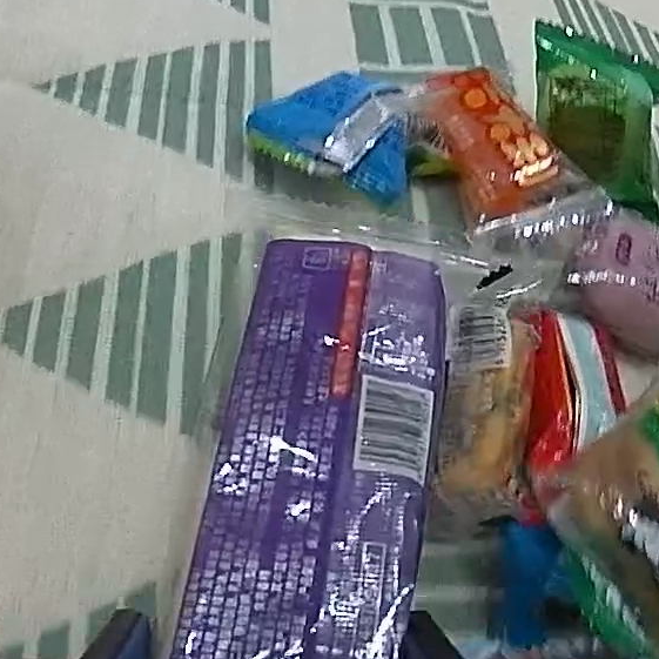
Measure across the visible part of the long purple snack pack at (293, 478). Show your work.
Real span ≈ 3.7 cm
Endpoints: (211, 468), (426, 495)
Span in the image = √((426 - 211)² + (495 - 468)²) = 217 px
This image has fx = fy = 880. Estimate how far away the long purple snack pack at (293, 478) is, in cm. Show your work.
Depth = focal length · real span / span in the image = 880 · 3.7 / 217 = 15.0 cm
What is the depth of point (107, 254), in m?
0.204
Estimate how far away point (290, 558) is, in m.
0.140
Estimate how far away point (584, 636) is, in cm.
15.2
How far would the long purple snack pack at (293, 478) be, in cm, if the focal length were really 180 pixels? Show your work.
Depth = focal length · real span / span in the image = 180 · 3.7 / 217 = 3.1 cm
